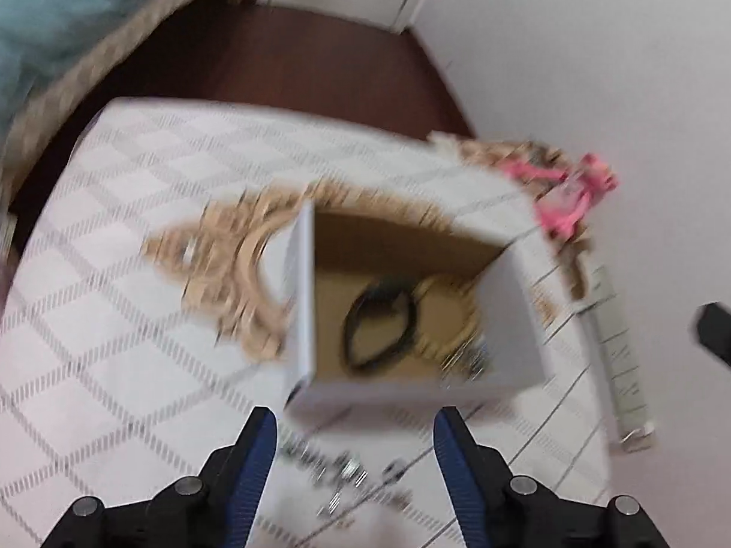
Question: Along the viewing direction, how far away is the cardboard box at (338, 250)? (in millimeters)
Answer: 277 mm

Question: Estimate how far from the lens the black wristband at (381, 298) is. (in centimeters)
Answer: 27.2 cm

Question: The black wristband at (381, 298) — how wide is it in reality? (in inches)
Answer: 2.3 in

